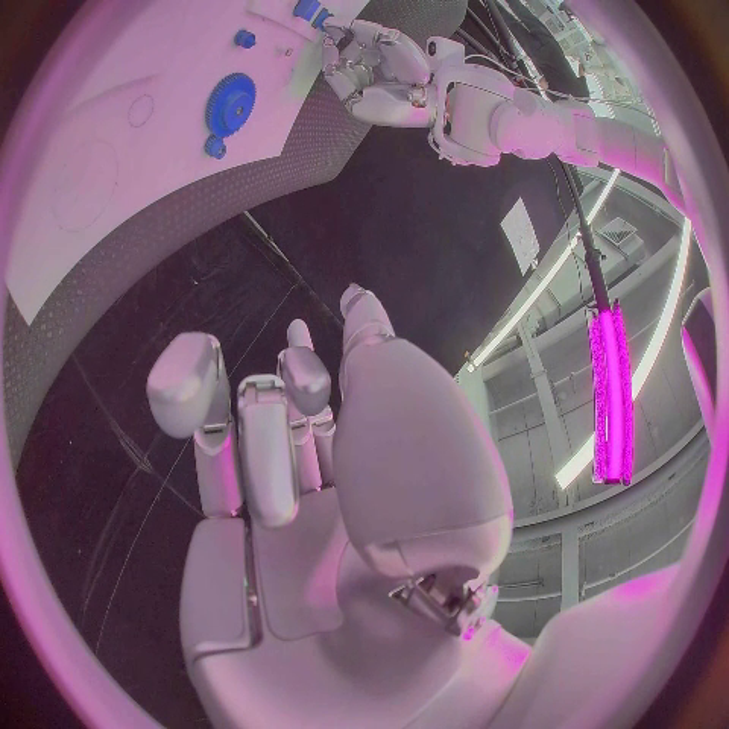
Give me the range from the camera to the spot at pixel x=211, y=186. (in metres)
0.190
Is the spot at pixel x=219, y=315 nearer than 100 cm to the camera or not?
Yes.
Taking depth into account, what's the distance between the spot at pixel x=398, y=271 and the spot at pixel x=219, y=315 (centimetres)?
78.1
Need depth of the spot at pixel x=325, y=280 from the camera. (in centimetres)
93.8
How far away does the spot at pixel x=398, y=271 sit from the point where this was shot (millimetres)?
924
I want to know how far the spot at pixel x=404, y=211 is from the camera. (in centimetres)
81.0
